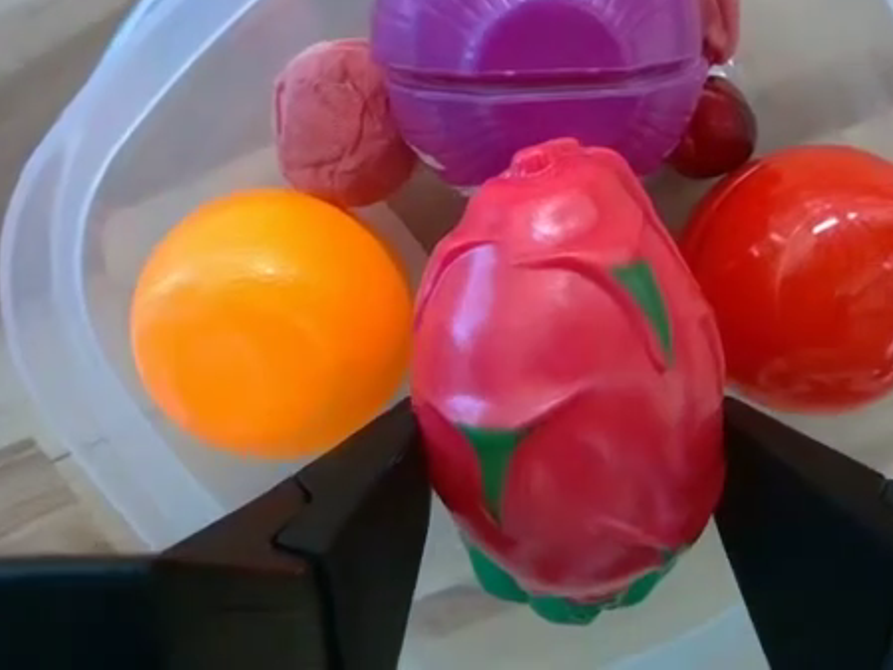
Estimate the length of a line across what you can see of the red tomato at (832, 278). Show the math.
True span ≈ 4.8 cm
Opposite edges: (787, 150), (876, 399)
Span in the image = √((876 - 787)² + (399 - 150)²) = 264 px
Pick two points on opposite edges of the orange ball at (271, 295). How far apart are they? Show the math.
True span ≈ 4.7 cm
Opposite edges: (271, 189), (271, 458)
Span in the image = 458 - 189 = 269 px
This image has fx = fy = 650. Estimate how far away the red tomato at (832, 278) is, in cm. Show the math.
Distance = focal length × true span / span in the image = 650 × 4.8 / 264 = 11.8 cm
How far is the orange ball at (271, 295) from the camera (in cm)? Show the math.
Distance = focal length × true span / span in the image = 650 × 4.7 / 269 = 11.4 cm
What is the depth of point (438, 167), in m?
0.109
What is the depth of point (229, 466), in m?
0.163
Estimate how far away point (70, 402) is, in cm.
15.5
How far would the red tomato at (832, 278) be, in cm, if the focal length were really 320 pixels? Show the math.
Distance = focal length × true span / span in the image = 320 × 4.8 / 264 = 5.8 cm
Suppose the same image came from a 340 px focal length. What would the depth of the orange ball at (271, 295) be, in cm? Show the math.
Distance = focal length × true span / span in the image = 340 × 4.7 / 269 = 5.9 cm
